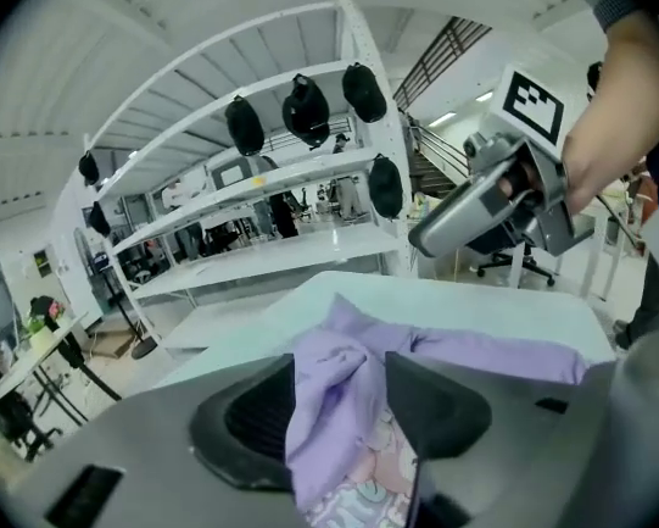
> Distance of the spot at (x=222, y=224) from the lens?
2176mm.
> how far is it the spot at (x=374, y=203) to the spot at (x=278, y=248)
They're about 681mm apart.
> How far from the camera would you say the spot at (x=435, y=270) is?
1455mm or so.
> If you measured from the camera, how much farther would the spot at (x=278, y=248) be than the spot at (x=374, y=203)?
The gap is 412mm.
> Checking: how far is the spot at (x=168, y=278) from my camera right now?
1104mm.
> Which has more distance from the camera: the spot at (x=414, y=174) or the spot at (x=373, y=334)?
Looks like the spot at (x=414, y=174).
